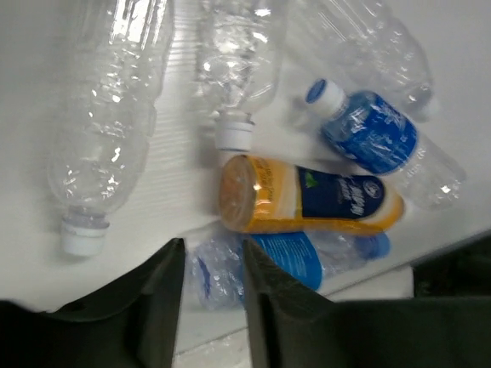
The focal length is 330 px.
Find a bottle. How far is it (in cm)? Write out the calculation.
Pixel: (119, 38)
Opposite edges: (61, 119), (152, 132)
Apparent size = sqrt((152 - 61)**2 + (132 - 119)**2) = 92 px
True size ~ 6.8 cm
Distance = focal length * true size / apparent size = 330 * 6.8 / 92 = 24.4 cm
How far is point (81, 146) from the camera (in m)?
0.253
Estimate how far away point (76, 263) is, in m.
0.263
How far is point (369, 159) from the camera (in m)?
0.324
